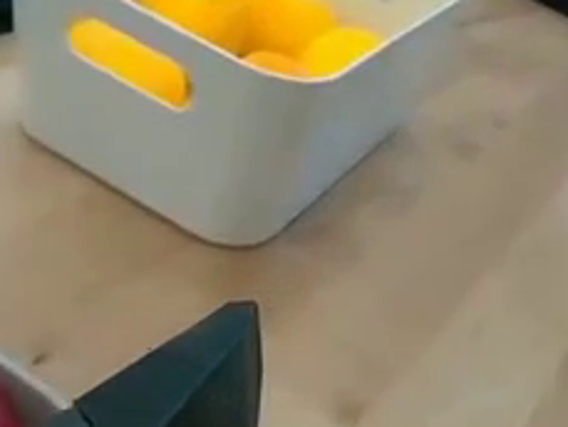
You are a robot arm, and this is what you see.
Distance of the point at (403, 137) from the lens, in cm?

42.7 centimetres

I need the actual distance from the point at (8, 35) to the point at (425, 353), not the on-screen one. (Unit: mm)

254 millimetres

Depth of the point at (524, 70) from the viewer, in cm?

55.2 centimetres

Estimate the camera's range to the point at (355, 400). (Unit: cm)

27.0 centimetres

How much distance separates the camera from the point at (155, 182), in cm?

31.1 centimetres

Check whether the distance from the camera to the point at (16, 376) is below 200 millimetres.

Yes

